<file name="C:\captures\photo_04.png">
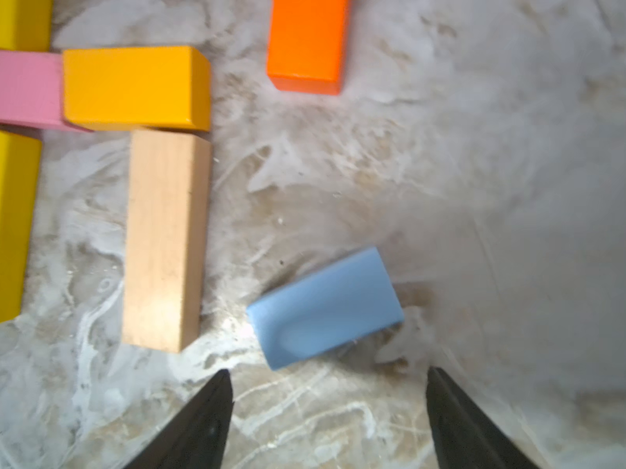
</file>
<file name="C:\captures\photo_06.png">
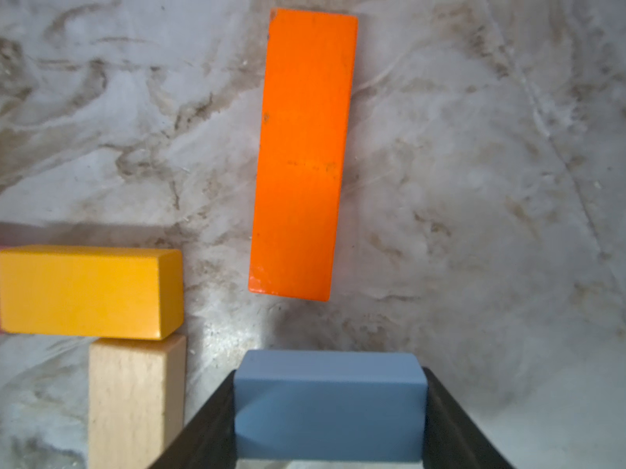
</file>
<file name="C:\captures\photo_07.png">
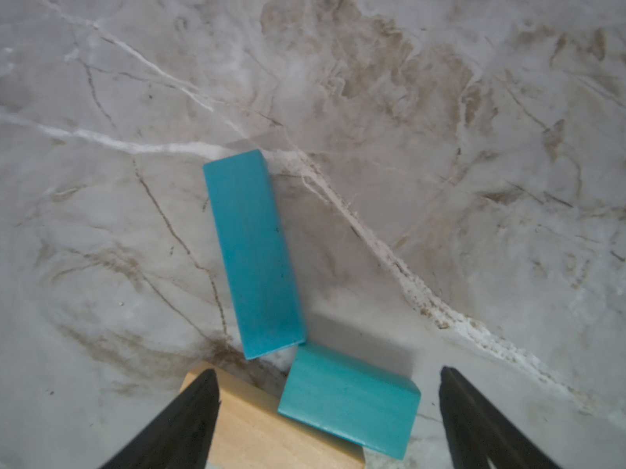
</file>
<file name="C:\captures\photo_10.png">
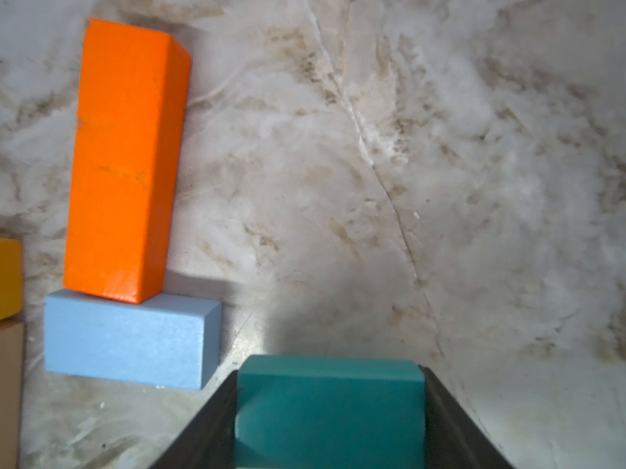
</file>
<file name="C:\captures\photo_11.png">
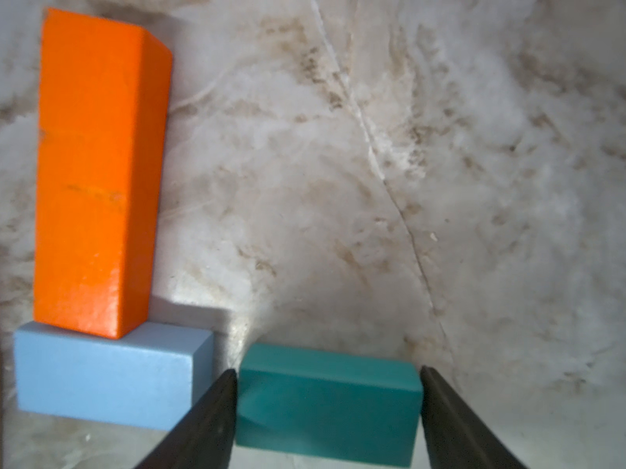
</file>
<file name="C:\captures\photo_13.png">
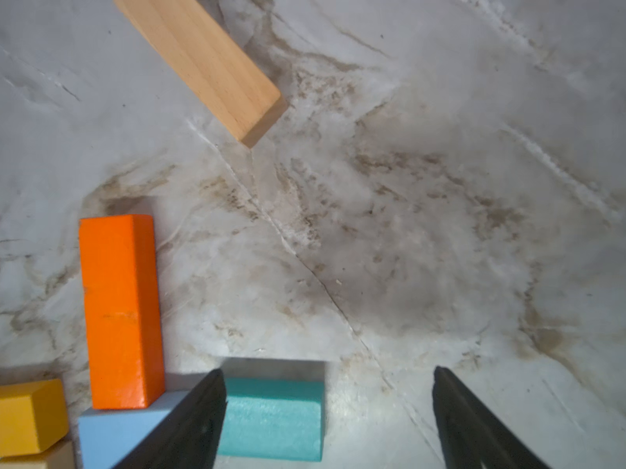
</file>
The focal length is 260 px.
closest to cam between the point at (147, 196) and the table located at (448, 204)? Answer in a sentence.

I'd say the table located at (448, 204).

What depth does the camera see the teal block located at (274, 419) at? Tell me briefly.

Close to 12.5 cm.

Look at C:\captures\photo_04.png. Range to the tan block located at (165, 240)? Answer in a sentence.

The tan block located at (165, 240) sits about 11.9 cm away.

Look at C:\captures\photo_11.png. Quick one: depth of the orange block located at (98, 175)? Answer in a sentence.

I'd estimate 8.2 cm.

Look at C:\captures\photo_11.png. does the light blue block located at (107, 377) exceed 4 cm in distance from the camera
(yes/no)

Yes.

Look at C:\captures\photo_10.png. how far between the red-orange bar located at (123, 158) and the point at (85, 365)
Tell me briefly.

approx 7.4 cm

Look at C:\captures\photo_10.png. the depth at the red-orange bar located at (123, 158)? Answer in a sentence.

It's roughly 9.6 cm from the lens.

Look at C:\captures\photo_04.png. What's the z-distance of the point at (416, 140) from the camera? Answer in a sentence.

Its depth is about 10.9 cm.

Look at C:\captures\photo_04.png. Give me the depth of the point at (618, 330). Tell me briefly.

Around 9.8 cm.

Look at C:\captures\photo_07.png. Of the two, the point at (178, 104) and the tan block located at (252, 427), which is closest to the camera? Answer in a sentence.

The tan block located at (252, 427) is in front.

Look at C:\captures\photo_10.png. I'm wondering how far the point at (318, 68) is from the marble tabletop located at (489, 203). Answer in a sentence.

My estimate is 8.2 cm.

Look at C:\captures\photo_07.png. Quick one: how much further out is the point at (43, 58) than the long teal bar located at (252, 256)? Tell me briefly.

3.0 cm behind.

